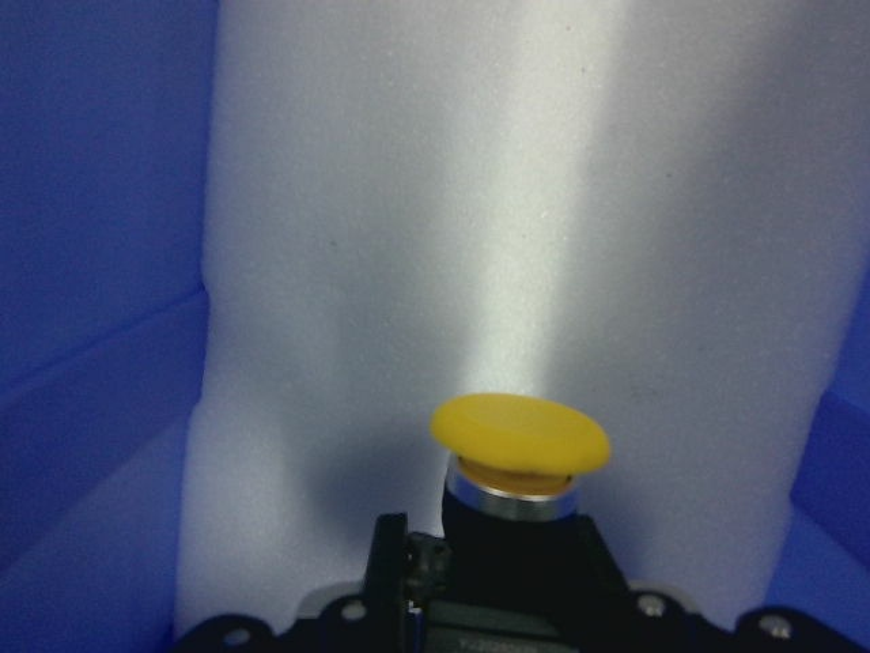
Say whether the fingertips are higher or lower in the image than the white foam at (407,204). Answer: Lower.
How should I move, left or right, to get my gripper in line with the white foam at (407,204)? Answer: Left.
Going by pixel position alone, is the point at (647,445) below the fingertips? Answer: No.
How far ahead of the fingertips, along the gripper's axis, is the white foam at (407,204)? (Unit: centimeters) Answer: ~1.5 cm.
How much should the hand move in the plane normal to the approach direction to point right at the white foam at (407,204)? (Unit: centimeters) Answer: Left by 2.0 cm, then up by 8.8 cm.
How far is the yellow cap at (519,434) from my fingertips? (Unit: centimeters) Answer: ~3.3 cm.
